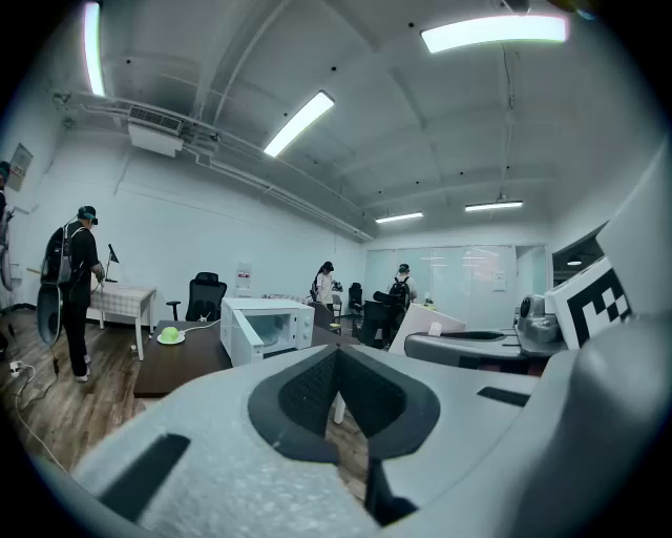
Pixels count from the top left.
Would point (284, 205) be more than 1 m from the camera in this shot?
yep
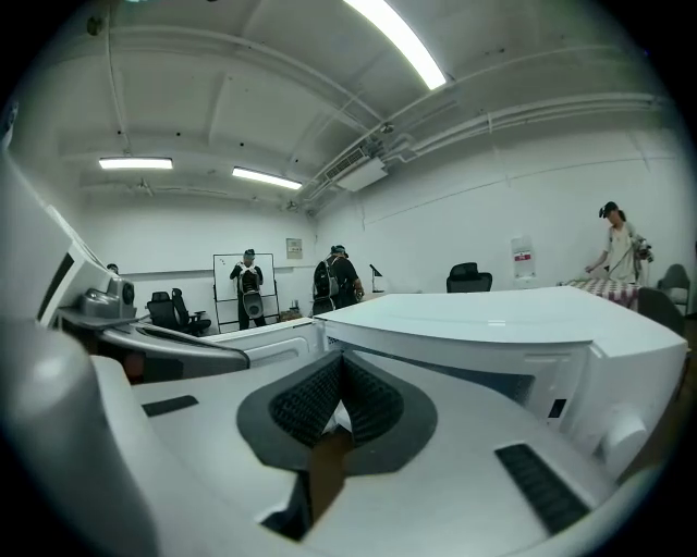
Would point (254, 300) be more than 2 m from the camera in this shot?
yep
